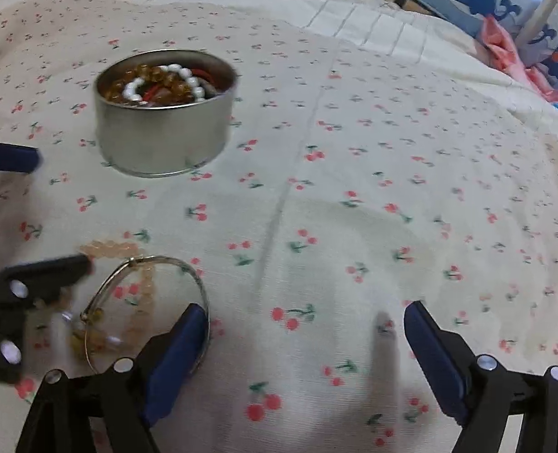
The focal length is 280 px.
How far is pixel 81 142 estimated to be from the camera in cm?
15.6

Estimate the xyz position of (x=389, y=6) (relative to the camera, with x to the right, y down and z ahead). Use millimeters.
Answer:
(304, -662, 590)

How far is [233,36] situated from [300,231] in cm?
30.0

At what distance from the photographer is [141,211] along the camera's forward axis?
5.35 inches

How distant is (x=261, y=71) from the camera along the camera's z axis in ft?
0.840

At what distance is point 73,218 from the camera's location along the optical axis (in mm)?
124

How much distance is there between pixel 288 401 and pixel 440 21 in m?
1.016

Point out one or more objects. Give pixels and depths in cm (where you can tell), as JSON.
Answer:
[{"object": "round metal tin", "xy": [165, 134], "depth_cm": 13.9}, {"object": "pale peach bead bracelet", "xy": [146, 274]}]

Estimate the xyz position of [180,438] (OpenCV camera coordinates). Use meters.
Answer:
(-0.039, 0.077, 0.076)

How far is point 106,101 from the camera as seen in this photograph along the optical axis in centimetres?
12.0

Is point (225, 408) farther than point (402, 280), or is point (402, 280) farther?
point (402, 280)

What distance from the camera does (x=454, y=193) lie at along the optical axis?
0.185m

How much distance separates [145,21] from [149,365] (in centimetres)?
43.9

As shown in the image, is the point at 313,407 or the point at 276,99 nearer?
the point at 313,407

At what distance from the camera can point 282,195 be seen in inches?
6.04

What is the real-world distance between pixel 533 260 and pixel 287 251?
0.687 feet

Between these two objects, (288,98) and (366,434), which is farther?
(288,98)

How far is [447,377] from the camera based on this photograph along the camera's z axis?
65mm
